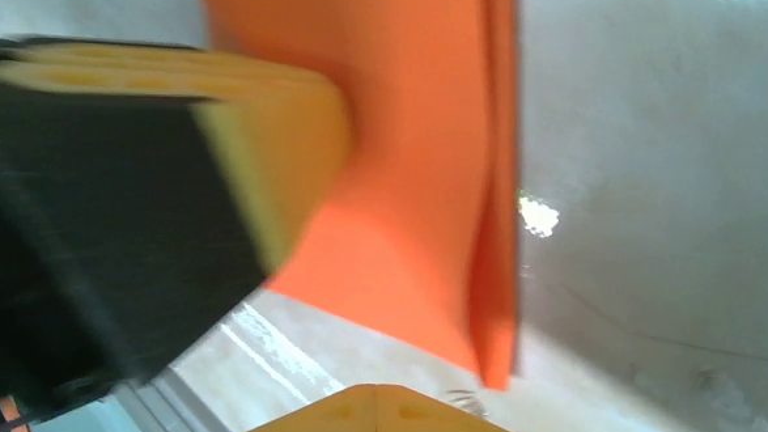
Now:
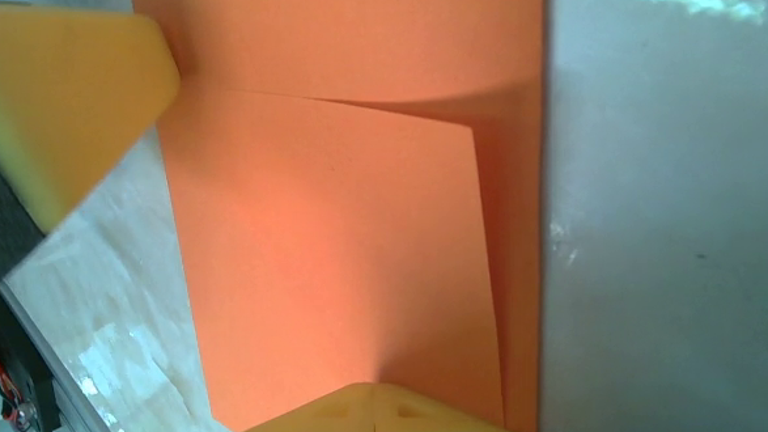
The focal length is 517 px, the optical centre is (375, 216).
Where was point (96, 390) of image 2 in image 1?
hidden
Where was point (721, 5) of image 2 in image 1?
out of view
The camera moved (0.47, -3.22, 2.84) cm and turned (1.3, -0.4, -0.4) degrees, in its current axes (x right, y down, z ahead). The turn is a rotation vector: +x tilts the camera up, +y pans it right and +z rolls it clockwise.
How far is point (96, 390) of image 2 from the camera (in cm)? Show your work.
Match in image 1: hidden, so can't triangulate
Estimated depth ≈ 23.1 cm
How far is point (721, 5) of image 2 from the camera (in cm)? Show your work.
Match in image 1: out of view, so can't triangulate
Estimated depth ≈ 4.4 cm
